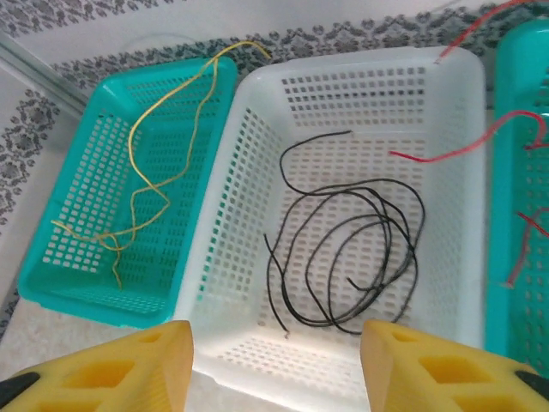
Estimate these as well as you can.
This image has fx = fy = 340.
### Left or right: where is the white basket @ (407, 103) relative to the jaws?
right

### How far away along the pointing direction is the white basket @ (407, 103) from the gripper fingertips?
approximately 33.6 centimetres

